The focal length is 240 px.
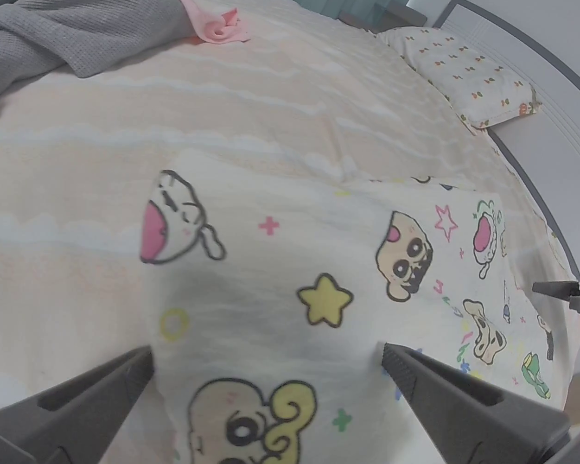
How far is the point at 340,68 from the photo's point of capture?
12.59 inches

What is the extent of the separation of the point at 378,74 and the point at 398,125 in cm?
24.5

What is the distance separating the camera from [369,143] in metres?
0.235

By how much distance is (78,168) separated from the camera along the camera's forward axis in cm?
10.6

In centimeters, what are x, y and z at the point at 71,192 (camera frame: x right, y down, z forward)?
(-11.7, -2.2, 9.8)

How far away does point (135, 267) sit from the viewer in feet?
0.314

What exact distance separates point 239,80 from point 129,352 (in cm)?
24.0

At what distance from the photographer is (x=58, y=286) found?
0.077m

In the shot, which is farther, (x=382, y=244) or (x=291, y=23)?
(x=291, y=23)

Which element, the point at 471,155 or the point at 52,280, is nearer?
the point at 52,280

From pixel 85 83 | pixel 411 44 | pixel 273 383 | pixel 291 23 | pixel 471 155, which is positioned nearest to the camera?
pixel 273 383

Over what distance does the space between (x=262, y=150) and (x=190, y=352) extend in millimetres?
137

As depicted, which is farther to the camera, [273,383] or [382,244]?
[382,244]

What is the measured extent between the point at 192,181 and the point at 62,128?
0.129 m

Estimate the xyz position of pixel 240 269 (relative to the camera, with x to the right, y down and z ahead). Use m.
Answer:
(-0.017, 0.013, 0.080)

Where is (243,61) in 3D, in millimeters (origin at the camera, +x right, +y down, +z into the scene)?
(-51, -201, 242)

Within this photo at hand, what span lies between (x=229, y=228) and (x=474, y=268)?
0.162 metres

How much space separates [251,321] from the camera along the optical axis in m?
0.072

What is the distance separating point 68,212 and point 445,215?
0.215 meters

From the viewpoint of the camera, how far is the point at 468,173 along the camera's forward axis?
346mm

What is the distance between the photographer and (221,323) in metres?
0.069

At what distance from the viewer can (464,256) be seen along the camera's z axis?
0.455 ft

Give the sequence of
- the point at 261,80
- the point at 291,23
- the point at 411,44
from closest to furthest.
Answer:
the point at 261,80
the point at 291,23
the point at 411,44
